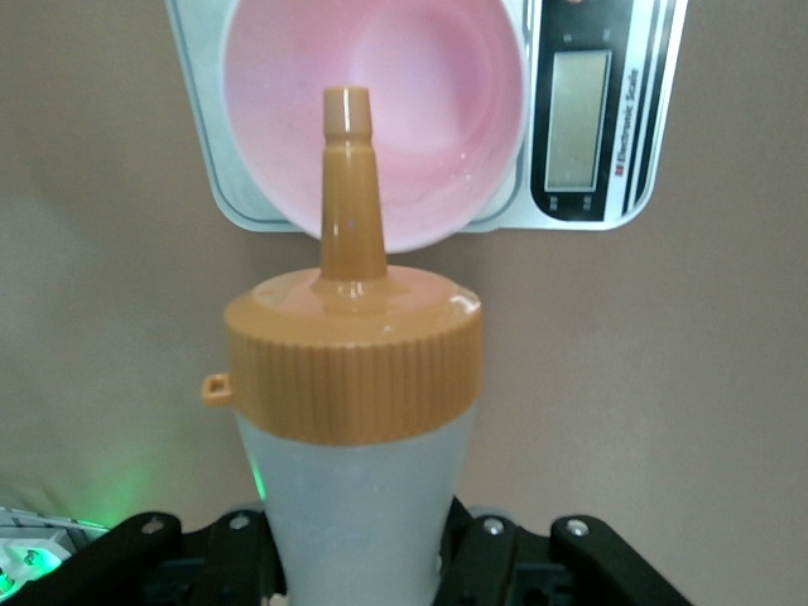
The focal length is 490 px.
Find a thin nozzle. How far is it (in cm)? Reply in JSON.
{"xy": [349, 178], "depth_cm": 9.2}
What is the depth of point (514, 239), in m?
0.252
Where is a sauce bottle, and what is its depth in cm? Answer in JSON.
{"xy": [356, 498], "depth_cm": 9.0}
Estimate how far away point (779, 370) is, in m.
0.256
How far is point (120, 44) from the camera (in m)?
0.245
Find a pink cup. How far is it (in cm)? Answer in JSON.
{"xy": [417, 125], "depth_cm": 19.5}
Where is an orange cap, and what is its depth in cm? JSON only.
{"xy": [354, 360], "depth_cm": 7.8}
